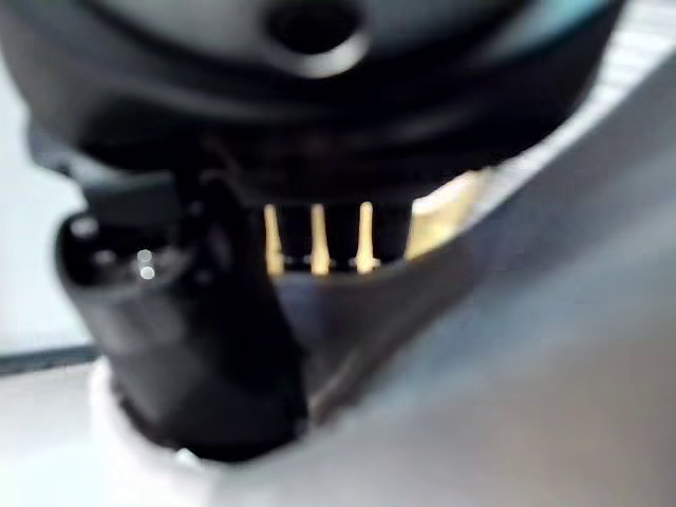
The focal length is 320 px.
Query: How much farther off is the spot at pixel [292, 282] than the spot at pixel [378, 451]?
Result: 4.4 cm
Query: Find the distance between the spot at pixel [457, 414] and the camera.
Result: 6.7 cm
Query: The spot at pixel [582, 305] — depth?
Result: 7.5 cm
